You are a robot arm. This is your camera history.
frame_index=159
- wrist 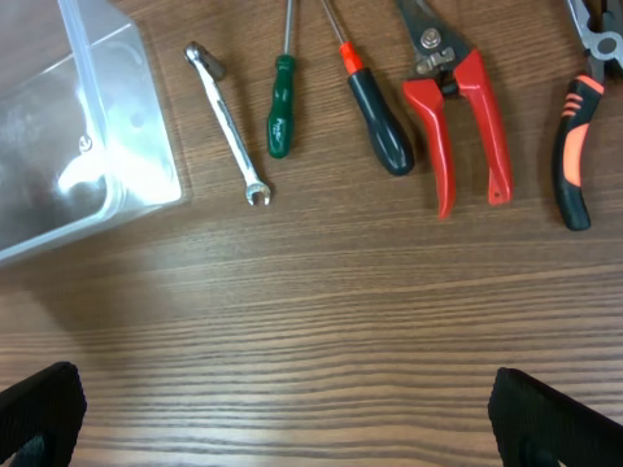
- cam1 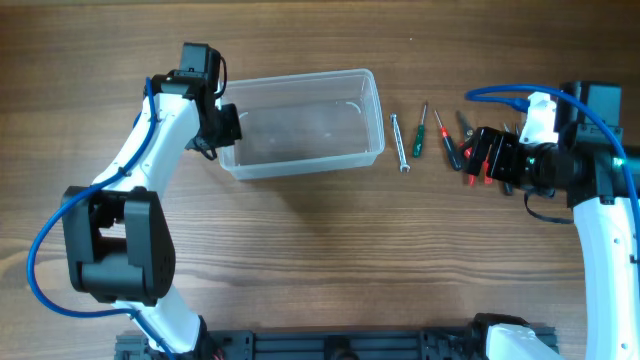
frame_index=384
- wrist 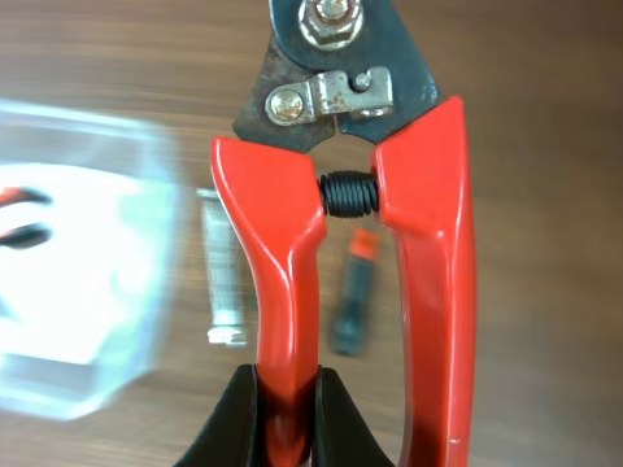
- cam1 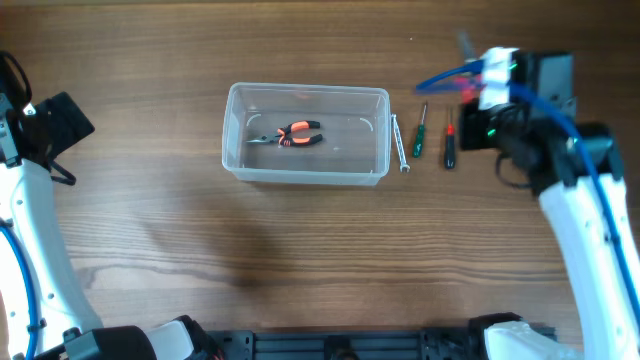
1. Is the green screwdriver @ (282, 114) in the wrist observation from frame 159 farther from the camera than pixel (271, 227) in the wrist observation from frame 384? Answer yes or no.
yes
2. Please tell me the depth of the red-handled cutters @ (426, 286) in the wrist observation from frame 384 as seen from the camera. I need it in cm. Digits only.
9.1
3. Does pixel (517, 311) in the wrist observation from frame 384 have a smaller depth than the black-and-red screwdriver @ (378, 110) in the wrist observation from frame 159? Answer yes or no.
no
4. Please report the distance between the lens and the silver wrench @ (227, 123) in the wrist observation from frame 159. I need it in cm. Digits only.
31.7
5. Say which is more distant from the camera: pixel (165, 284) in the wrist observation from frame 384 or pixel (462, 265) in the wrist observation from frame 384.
pixel (165, 284) in the wrist observation from frame 384
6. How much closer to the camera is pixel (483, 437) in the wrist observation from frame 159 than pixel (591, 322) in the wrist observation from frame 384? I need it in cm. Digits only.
4.8
